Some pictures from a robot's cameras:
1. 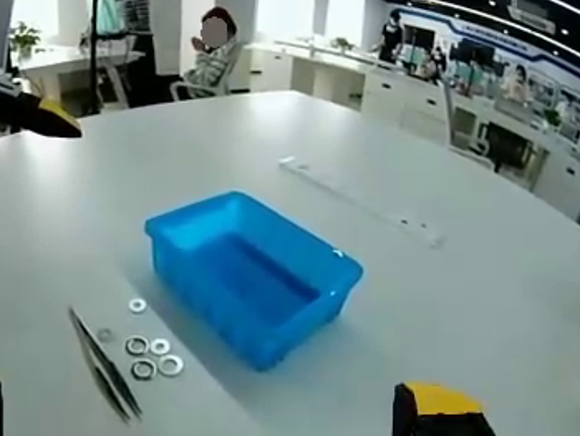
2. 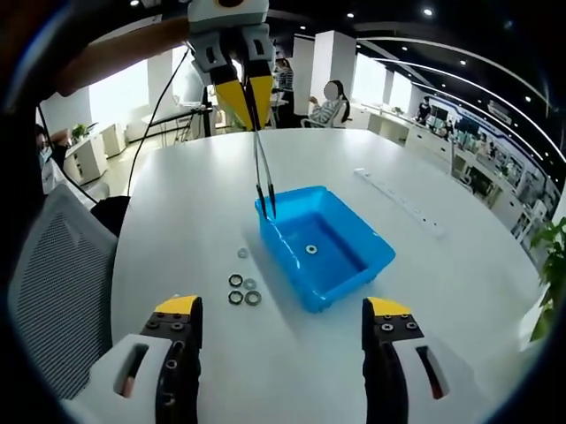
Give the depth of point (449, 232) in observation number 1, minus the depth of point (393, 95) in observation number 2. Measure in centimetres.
-343.3
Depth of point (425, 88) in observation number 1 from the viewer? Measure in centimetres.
249.3
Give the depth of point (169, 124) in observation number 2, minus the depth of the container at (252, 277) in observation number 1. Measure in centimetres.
271.4
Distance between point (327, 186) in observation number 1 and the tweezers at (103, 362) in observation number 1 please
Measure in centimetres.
42.2
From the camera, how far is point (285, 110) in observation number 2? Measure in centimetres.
217.0
